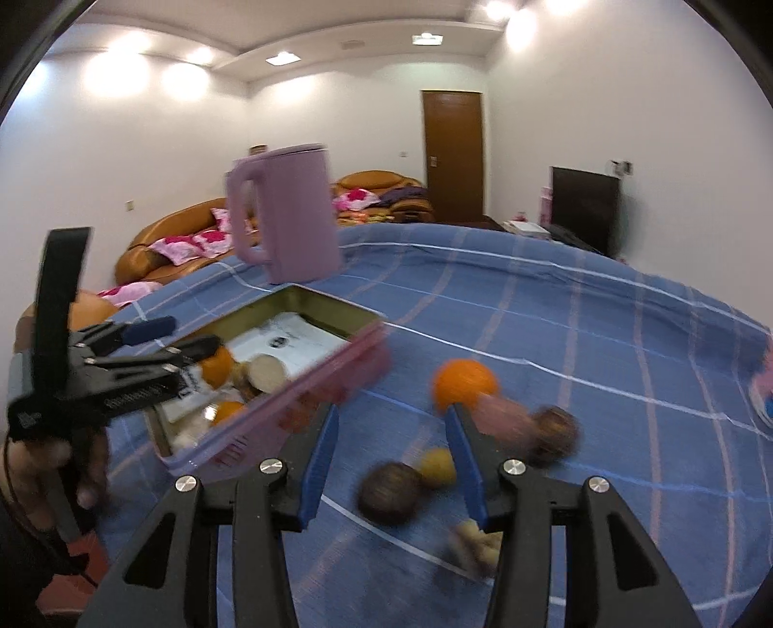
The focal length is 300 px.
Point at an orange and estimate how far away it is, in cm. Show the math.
Location: (460, 380)
Opposite edges: (432, 388), (497, 381)
Size in the image = sqrt((497 - 432)^2 + (388 - 381)^2) = 65 px
Physical size: about 4.5 cm
Distance from the camera = focal length * physical size / size in the image = 300 * 4.5 / 65 = 20.8 cm
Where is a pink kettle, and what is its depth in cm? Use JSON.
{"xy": [293, 204], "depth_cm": 39.2}
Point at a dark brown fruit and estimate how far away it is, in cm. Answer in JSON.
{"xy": [390, 491], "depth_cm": 13.8}
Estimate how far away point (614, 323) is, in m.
0.279
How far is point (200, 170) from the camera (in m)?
2.615
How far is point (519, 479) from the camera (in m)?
0.067
